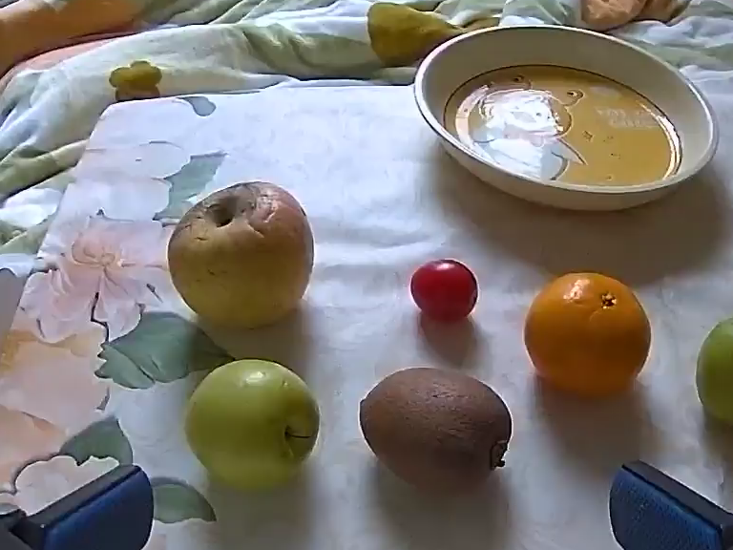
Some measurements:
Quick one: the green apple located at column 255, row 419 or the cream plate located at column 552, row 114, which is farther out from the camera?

the cream plate

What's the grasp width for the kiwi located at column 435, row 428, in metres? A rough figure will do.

0.06 m

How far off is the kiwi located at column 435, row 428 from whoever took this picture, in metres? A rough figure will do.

0.27 m

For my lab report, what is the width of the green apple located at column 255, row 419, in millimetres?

51 mm

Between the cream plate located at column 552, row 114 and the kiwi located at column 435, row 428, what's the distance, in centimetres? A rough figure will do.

28 cm

